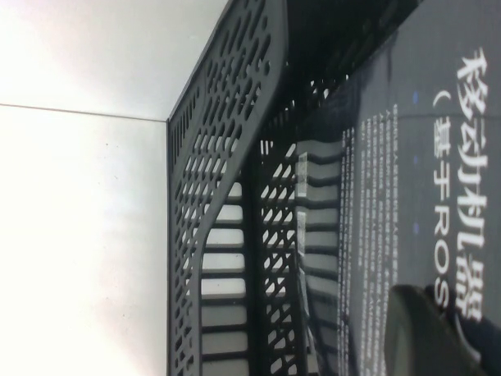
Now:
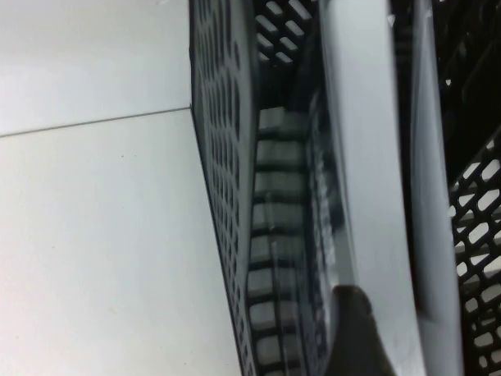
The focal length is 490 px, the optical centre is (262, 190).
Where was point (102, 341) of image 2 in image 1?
[54, 291]
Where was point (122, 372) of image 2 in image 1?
[66, 318]
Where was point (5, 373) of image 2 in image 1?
out of view
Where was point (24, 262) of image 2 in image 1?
[1, 213]
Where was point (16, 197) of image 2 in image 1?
[7, 160]
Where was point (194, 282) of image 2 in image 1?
[140, 259]
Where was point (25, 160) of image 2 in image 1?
[20, 133]
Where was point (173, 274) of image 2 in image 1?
[124, 249]
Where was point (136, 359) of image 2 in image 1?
[80, 311]
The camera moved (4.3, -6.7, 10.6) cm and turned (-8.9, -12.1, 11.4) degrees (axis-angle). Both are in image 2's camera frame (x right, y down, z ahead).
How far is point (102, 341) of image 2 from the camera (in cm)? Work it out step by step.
Same point in image 1: (54, 291)
Lens distortion: small
Without the rotation = (54, 291) rotated by (8.9, 12.1, -11.4) degrees = (185, 236)
Disparity in y = 236 - 341 = -105 px
Pixels from centre = 236 - 190 = 46 px
Depth = (focal length × move down - pixels from centre × move ahead) / disparity = (490 × (-6.7) - 46 × 10.6) / (-105) = (-3283 - 487.6) / (-105) = -3770.6 / (-105) = 35.9 cm
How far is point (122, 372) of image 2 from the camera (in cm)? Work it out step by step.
Same point in image 1: (66, 318)
Lens distortion: small
Without the rotation = (66, 318) rotated by (8.9, 12.1, -11.4) degrees = (201, 258)
Disparity in y = 258 - 372 = -114 px
Pixels from centre = 258 - 190 = 68 px
Depth = (focal length × move down - pixels from centre × move ahead) / disparity = (490 × (-6.7) - 68 × 10.6) / (-114) = (-3283 - 720.8) / (-114) = -4003.8 / (-114) = 35.1 cm
